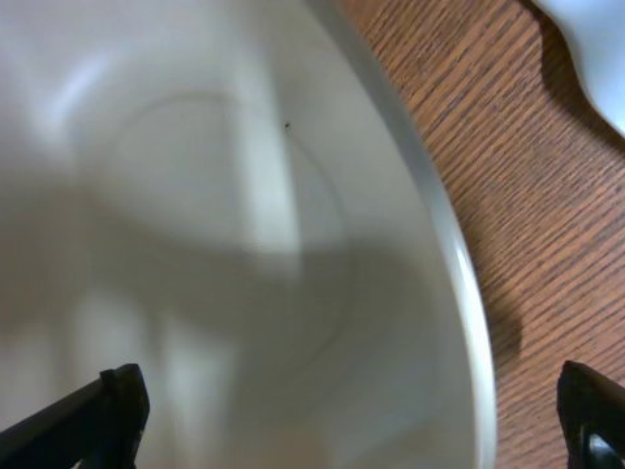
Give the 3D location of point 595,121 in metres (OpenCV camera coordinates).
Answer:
(0.062, -0.025, 0.088)

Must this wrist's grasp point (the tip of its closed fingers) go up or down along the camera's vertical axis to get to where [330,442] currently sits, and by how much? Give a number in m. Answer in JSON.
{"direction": "down", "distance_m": 0.037}

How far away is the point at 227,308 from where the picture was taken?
0.144 meters

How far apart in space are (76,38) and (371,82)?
0.305 ft

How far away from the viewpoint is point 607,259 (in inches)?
3.74

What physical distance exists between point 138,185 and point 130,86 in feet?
0.101

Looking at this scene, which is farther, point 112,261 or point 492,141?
point 112,261

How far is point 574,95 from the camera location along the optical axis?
8.8cm

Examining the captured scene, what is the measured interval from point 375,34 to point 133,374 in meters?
0.096

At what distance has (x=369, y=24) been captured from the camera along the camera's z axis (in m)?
0.100

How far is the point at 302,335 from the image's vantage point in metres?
0.136

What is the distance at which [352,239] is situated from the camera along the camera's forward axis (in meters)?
0.119

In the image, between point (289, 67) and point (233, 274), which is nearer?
point (289, 67)

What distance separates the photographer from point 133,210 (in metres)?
0.147

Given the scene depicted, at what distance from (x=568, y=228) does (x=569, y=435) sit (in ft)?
0.150

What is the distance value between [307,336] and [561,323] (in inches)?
2.87

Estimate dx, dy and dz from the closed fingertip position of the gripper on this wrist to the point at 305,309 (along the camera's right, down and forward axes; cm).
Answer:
(-0.9, -1.1, 3.8)

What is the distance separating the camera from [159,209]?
142 millimetres

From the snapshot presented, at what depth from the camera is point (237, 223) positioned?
0.434ft

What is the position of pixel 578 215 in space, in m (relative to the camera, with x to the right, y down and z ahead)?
(0.063, -0.004, 0.095)

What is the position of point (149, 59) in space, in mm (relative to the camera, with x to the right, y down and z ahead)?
(-47, -51, 126)

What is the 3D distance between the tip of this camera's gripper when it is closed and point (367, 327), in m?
0.033

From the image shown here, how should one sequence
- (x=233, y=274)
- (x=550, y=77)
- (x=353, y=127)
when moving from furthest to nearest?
1. (x=233, y=274)
2. (x=353, y=127)
3. (x=550, y=77)

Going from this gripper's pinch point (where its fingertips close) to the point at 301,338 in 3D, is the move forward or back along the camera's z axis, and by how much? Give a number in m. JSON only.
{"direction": "forward", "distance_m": 0.042}

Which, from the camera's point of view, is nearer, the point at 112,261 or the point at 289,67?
the point at 289,67

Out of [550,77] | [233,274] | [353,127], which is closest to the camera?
[550,77]

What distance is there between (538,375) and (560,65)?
7.9cm
